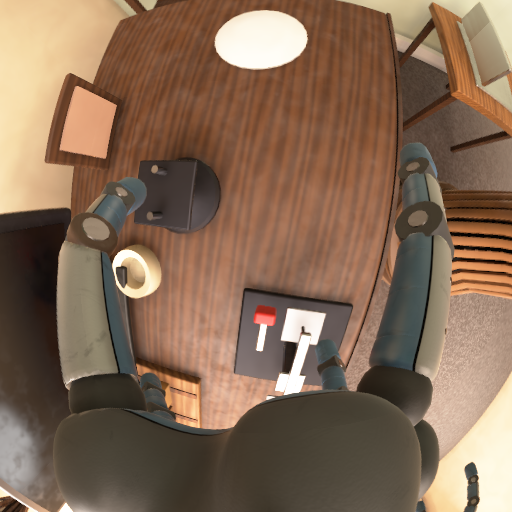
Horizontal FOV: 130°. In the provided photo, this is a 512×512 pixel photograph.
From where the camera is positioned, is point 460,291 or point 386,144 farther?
point 460,291

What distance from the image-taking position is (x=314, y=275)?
414 millimetres

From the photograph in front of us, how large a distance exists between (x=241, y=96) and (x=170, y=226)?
0.28m

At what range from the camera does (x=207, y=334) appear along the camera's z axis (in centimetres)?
47.0

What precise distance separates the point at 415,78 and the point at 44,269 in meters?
1.84

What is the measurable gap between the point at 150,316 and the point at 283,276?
0.33m

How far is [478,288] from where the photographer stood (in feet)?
1.82

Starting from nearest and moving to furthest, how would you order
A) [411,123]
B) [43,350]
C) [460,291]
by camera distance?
1. [43,350]
2. [460,291]
3. [411,123]

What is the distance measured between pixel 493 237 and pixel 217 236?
821 millimetres

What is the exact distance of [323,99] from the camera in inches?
13.47

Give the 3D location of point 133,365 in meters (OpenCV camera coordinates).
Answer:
(-0.035, 0.031, 0.053)

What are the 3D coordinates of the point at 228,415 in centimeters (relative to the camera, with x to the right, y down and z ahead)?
(-7.8, 45.3, 52.6)

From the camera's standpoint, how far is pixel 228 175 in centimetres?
39.5

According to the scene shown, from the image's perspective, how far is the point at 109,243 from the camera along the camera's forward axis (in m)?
0.07

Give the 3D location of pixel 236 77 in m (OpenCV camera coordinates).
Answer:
(-0.039, -0.356, 0.350)

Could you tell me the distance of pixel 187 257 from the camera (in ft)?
1.44

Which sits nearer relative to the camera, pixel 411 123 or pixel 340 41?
pixel 340 41

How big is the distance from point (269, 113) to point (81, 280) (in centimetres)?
41.8

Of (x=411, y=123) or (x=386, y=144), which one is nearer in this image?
(x=386, y=144)

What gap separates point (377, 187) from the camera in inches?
14.38

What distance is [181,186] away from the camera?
322 mm

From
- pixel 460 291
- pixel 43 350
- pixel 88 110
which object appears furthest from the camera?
pixel 460 291

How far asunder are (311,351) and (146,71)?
742 millimetres
